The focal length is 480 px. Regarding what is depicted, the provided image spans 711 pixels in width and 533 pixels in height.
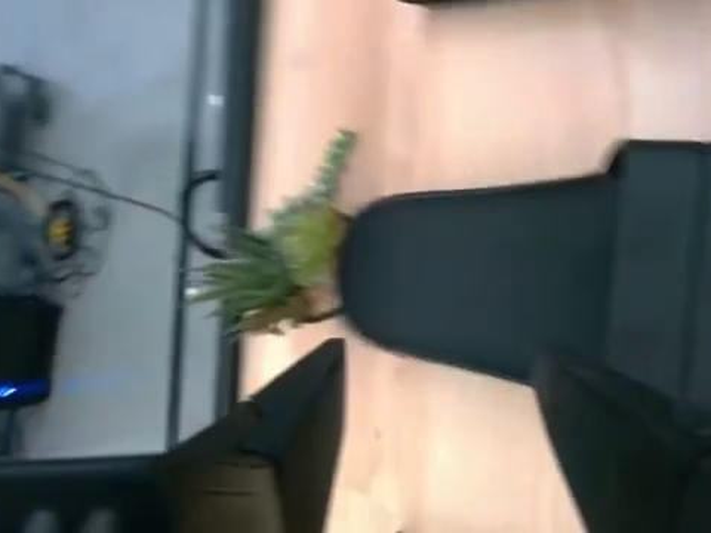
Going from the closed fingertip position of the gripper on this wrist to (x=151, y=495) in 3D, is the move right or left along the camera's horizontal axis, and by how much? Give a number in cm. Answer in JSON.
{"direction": "left", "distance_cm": 3.5}

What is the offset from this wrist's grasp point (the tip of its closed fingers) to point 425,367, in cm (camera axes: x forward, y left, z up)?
(30.7, -4.2, -6.8)

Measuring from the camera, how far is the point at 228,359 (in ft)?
1.75

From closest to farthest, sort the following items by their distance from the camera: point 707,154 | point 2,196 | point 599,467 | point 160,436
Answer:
1. point 599,467
2. point 707,154
3. point 160,436
4. point 2,196

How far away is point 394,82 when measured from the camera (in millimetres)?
457

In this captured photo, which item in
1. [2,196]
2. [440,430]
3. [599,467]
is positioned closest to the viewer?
[599,467]

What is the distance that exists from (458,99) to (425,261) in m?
0.25

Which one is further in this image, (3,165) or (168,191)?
(3,165)

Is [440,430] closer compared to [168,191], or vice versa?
[440,430]

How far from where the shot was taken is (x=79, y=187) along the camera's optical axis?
2.37 m

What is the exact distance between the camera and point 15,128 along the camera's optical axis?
2492mm

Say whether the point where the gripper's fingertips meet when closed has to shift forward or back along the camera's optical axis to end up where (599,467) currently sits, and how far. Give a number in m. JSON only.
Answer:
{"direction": "back", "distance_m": 0.033}

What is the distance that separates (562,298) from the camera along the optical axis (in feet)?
0.62

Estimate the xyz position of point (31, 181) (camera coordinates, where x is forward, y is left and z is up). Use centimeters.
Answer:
(250.7, 159.3, 42.0)

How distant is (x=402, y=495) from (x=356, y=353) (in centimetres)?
13.2

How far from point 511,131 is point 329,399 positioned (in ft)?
1.18

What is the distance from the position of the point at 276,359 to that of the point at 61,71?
267.6cm

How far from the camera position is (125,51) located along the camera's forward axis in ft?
7.43

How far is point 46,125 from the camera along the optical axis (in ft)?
8.31

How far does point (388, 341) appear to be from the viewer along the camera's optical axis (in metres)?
0.22

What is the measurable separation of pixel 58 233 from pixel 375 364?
7.897 feet

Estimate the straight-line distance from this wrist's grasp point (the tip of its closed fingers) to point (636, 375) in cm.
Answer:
8.0

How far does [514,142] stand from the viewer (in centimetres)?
38.6

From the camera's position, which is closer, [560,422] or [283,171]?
[560,422]

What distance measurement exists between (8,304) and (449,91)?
2458 millimetres

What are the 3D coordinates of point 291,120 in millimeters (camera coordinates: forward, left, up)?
(524, 68, 156)

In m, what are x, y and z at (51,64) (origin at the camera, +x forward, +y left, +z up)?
(2.576, 1.541, 1.029)
